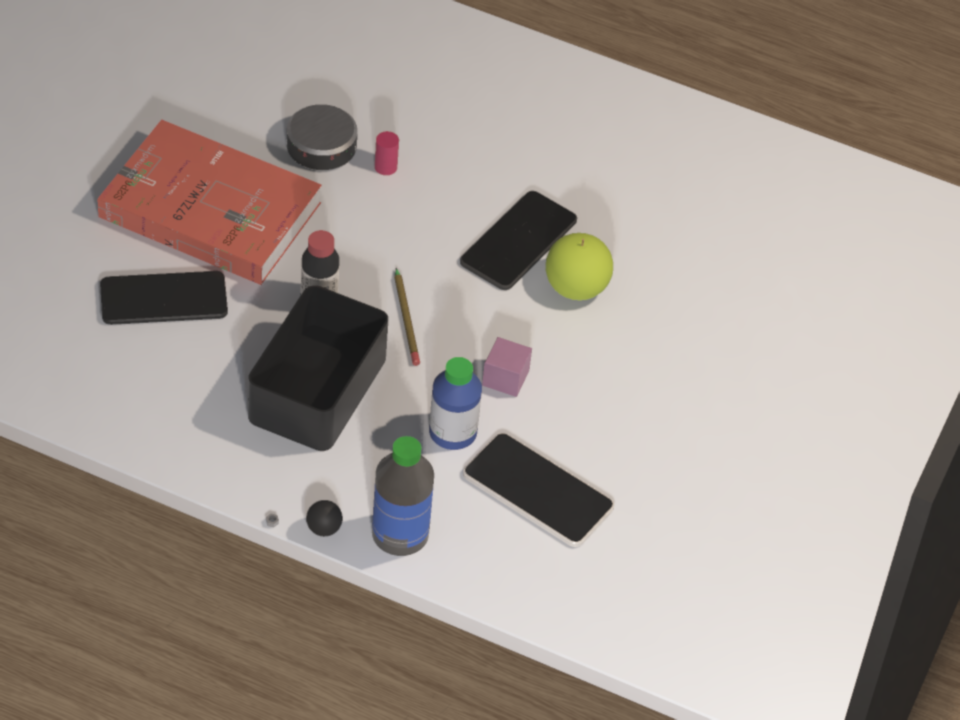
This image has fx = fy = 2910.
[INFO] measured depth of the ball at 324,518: 3.12 m
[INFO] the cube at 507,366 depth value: 3.26 m
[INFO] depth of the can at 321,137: 3.48 m
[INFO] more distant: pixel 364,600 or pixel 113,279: pixel 364,600
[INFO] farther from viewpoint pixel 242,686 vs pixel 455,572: pixel 242,686
